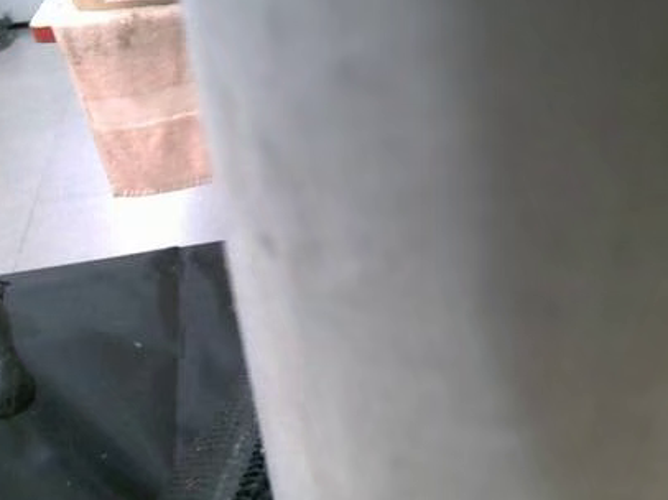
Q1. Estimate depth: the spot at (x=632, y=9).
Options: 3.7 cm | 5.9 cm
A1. 3.7 cm

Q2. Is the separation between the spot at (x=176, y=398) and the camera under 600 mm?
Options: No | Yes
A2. Yes

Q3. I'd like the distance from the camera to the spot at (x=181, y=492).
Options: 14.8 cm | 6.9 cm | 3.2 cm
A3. 6.9 cm

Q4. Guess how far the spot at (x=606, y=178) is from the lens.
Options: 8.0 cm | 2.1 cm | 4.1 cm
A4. 4.1 cm

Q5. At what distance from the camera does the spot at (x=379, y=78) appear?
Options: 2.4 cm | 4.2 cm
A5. 4.2 cm

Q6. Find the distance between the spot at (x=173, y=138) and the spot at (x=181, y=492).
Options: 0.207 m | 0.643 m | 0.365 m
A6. 0.643 m

